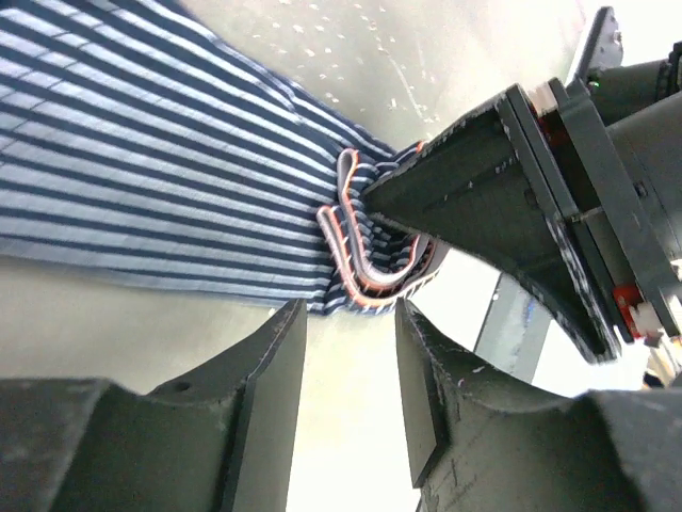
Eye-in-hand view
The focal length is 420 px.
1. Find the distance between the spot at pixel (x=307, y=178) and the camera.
19.3 cm.
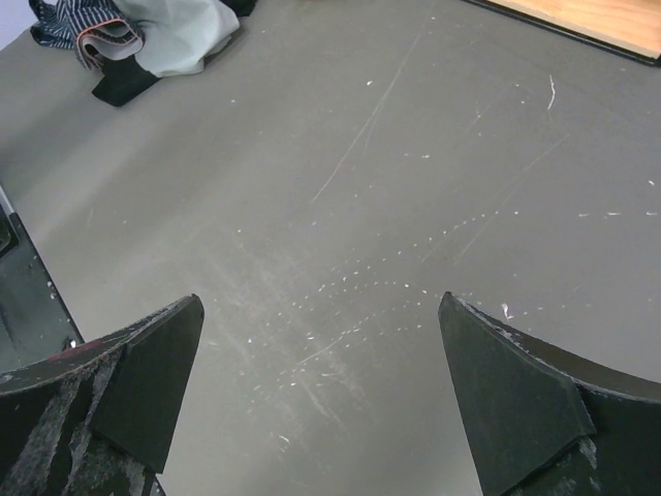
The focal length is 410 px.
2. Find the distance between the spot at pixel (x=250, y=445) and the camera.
33.4 cm.
